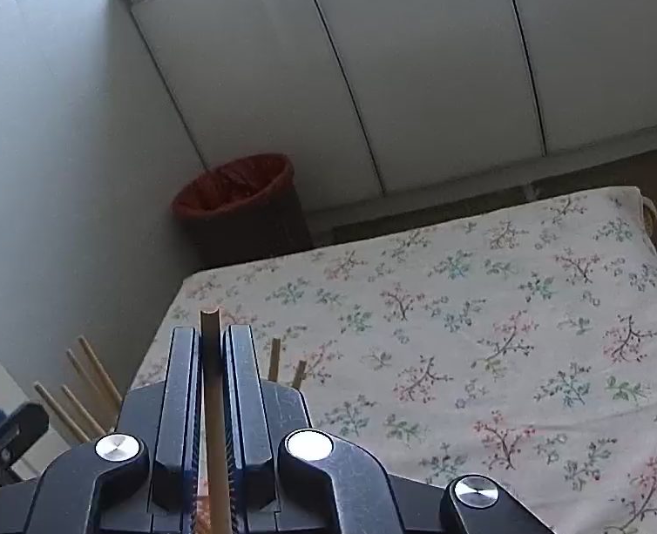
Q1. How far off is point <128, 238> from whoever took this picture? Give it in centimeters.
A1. The depth is 92.6 centimeters.

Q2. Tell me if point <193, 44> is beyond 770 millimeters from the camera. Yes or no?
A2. Yes

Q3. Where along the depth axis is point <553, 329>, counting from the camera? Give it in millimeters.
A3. Roughly 483 millimeters.

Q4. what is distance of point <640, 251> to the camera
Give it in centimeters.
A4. I'd say 51.7 centimeters.

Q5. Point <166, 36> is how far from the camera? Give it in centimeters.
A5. About 106.4 centimeters from the camera.

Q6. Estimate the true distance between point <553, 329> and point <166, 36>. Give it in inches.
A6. About 38.9 inches apart.

